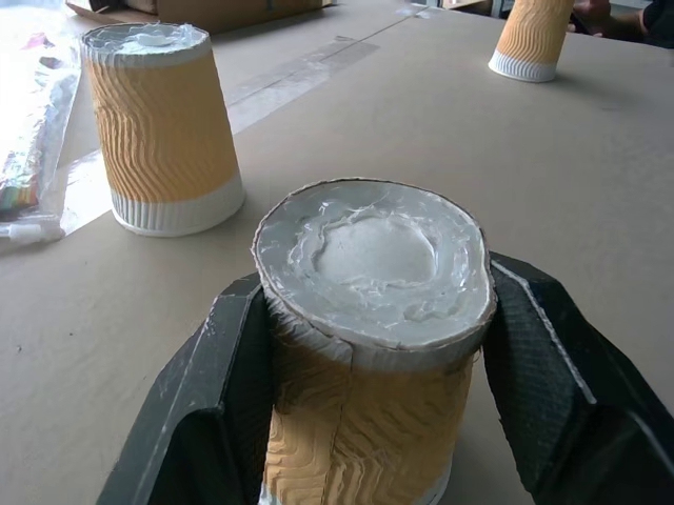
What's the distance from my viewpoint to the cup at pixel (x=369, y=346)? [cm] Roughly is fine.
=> About 7 centimeters.
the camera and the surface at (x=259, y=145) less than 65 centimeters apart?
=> Yes
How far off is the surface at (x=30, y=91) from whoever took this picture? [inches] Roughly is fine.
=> Looks like 11 inches.
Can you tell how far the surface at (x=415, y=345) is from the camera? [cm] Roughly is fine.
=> 7 centimeters.
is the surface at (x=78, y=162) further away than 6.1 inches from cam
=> Yes
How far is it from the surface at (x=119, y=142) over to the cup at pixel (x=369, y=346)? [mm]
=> Best guess: 158 millimeters.
